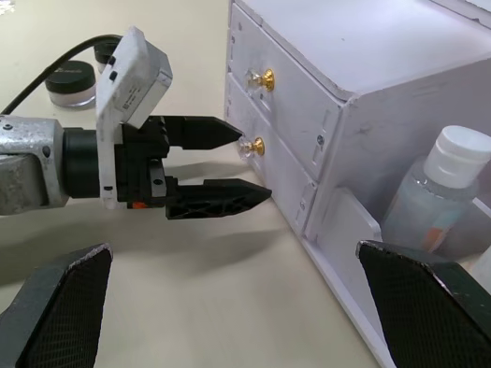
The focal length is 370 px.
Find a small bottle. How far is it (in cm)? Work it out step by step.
Location: (439, 187)
Endpoints: (409, 170), (465, 208)
Size in the image = √((465 - 409)² + (208 - 170)²) = 68 px
True size ≈ 3.1 cm
Distance from the camera = focal length · true size / size in the image = 370 · 3.1 / 68 = 16.9 cm
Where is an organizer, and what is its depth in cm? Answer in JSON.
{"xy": [372, 75], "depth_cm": 17.9}
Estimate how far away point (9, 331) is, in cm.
6.0
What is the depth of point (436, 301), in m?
0.070
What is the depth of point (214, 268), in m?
0.246
